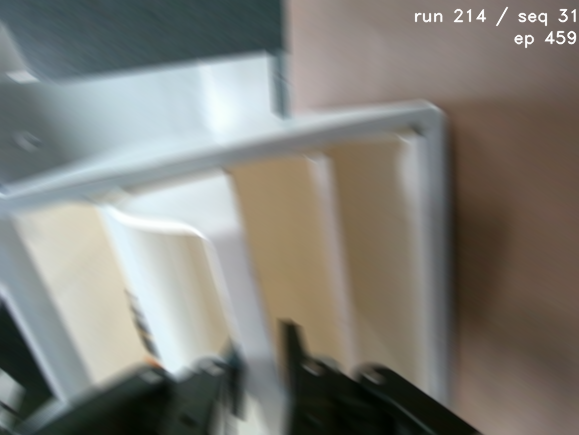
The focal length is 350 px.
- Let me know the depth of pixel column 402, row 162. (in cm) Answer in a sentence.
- The z-distance from the camera to pixel column 402, row 162 is 25.8 cm.
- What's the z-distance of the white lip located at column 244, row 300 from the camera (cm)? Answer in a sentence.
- The depth at the white lip located at column 244, row 300 is 12.4 cm.
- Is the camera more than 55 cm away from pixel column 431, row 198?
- No.
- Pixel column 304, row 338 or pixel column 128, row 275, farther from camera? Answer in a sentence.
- Comparing pixel column 128, row 275 and pixel column 304, row 338, the more distant object is pixel column 304, row 338.
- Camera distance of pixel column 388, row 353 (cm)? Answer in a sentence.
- In this image, the depth of pixel column 388, row 353 is roughly 38.3 cm.
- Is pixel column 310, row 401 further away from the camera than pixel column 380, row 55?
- No.
